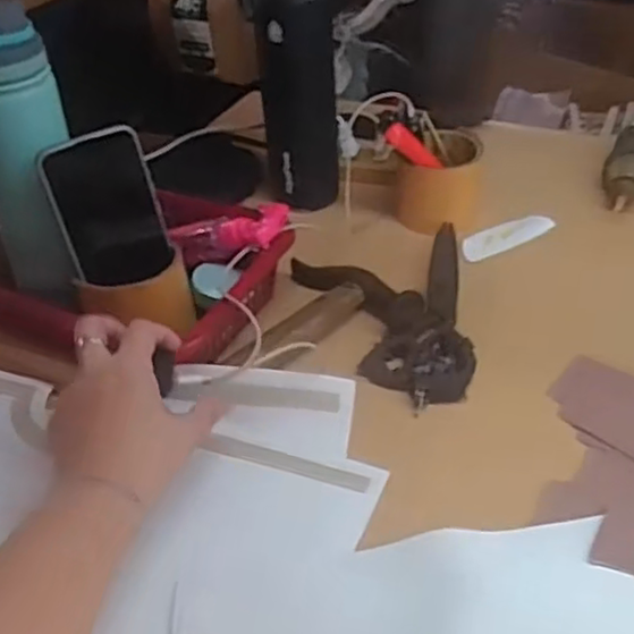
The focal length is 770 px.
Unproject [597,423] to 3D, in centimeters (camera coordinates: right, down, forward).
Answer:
(20.1, 7.7, 55.1)

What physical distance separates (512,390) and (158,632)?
0.310 meters

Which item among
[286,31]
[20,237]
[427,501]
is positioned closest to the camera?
[427,501]

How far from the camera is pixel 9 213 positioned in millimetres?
598

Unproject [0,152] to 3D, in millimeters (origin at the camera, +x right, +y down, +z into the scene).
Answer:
(-233, -121, 571)

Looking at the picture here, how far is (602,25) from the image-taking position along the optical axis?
2266 millimetres

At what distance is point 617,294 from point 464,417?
0.200 m

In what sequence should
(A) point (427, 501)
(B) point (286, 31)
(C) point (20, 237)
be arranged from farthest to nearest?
(B) point (286, 31) > (C) point (20, 237) > (A) point (427, 501)

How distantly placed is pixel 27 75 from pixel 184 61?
1515mm

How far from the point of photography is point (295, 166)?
2.524 feet

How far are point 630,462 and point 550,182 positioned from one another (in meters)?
0.361

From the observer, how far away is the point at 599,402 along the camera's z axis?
56.7 cm

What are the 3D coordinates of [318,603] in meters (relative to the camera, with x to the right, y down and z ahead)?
(0.001, 0.174, 0.458)

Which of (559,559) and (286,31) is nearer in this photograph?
(559,559)

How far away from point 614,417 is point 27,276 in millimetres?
467

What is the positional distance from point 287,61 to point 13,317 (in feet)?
1.091

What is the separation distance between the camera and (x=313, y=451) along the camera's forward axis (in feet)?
1.772

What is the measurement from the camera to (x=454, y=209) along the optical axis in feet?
2.434

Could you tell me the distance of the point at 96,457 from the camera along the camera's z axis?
1.483 ft

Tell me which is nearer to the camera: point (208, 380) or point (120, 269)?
point (208, 380)

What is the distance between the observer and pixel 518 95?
1269 mm

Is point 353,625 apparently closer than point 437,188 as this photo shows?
Yes

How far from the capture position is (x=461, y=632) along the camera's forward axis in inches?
17.04
